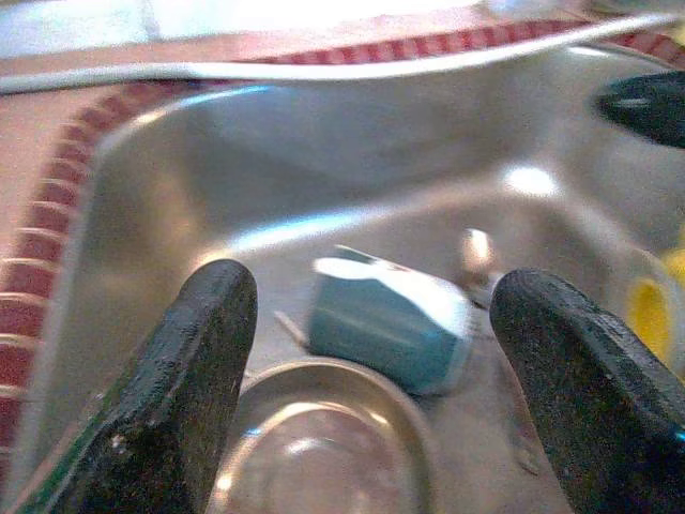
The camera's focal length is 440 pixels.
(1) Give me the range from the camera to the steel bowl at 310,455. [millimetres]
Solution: About 249 mm.
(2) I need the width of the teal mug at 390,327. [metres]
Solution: About 0.067 m.
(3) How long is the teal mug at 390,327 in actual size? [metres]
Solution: About 0.100 m.
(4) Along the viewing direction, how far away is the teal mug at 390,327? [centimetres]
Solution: About 25.8 cm.
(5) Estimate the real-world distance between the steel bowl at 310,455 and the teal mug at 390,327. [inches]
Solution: About 3.4 in.
